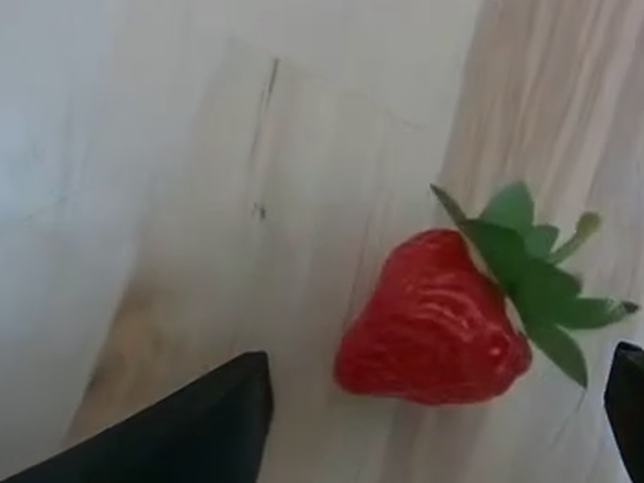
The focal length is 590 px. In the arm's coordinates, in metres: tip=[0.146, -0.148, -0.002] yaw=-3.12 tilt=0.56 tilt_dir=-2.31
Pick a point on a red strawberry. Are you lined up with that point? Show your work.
Red strawberry: pixel (436, 321)
Where the gripper would land: (425, 374)
Offset right in the image ≈ 0.001 m
Offset up in the image ≈ 0.010 m
Image right, in the arm's axes = (cos(yaw), sin(yaw)) = (cos(-3.12), sin(-3.12)) = (-1.000, -0.022)
Image up, in the arm's axes = (-sin(yaw), cos(yaw)) = (0.022, -1.000)
Move = offset right · image right + offset up · image up = 0.001 · (-1.000, -0.022) + 0.010 · (0.022, -1.000) = (-0.001, -0.010) m
Goal = tip + move = (0.146, -0.148) + (-0.001, -0.010) = (0.145, -0.158) m
Distance to move = √((-0.001)² + (-0.010)²) = 0.010 m
Lined up (within 0.02 m)? 0.010 < 0.02, so yes
